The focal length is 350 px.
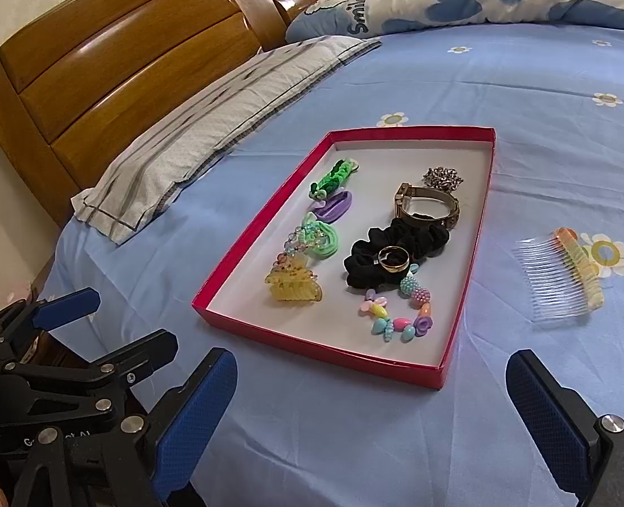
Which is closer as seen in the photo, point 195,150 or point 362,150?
point 362,150

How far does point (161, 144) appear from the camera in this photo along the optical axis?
1.952ft

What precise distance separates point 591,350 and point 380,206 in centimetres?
23.0

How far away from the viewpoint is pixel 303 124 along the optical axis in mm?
551

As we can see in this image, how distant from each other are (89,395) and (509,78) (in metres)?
0.601

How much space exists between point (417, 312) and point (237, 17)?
109.3 centimetres

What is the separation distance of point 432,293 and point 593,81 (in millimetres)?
455

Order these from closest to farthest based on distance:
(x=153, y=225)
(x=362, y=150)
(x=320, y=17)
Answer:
(x=362, y=150) < (x=153, y=225) < (x=320, y=17)

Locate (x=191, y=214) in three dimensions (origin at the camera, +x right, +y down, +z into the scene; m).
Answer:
(-0.171, -0.054, 0.468)

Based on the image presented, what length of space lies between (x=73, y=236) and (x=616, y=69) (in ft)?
3.470

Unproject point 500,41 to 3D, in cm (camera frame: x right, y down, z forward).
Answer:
(37.5, -45.2, 54.8)

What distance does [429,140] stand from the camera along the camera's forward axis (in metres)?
0.372

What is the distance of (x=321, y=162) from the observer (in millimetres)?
423

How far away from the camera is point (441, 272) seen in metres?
0.247

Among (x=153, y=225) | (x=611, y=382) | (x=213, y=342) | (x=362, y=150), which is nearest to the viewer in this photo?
(x=611, y=382)

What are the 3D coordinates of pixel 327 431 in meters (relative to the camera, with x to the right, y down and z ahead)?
(0.006, 0.110, 0.195)

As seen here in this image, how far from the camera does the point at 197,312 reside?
29.0 centimetres

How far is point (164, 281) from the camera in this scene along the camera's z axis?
379 millimetres

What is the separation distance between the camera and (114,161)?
73.7cm

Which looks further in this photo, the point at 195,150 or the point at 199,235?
the point at 195,150

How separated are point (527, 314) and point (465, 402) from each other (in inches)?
2.93

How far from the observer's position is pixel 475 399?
0.562 ft

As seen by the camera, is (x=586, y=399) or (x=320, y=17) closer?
(x=586, y=399)
